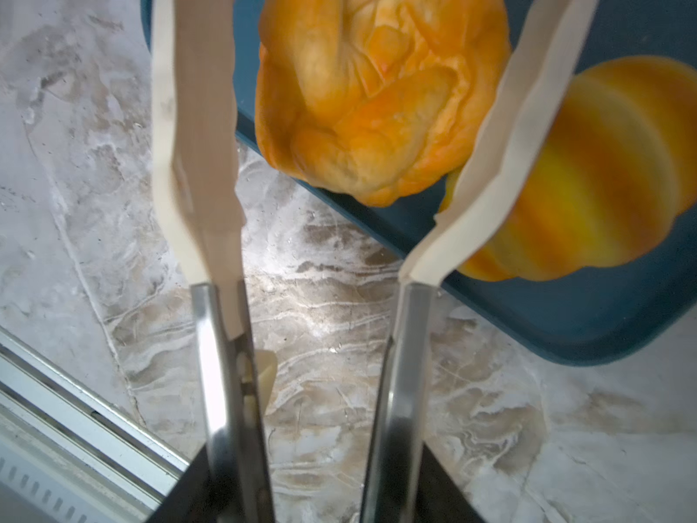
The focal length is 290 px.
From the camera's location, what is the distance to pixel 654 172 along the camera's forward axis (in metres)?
0.094

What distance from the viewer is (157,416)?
0.188 m

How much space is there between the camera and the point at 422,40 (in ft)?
0.298

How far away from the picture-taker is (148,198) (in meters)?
0.152

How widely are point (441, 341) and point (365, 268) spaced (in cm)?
5.6

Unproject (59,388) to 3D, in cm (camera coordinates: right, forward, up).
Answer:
(-20.6, 18.6, -8.5)

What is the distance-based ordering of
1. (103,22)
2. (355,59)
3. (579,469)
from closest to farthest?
(355,59)
(103,22)
(579,469)

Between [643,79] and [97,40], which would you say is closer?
[643,79]

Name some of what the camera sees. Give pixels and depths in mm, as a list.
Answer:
- folded bun (377,100): 92 mm
- striped croissant (604,172): 93 mm

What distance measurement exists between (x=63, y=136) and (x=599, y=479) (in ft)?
1.155

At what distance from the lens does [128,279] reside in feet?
0.539

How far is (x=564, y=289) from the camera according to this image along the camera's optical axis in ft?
0.508

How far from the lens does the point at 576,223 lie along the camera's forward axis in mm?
100

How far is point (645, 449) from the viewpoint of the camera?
7.04 inches

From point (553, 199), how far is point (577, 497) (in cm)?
18.4

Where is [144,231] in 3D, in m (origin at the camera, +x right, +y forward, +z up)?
(-0.119, 0.157, 0.016)

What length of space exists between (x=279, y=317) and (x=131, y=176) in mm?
111

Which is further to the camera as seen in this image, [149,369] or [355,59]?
[149,369]
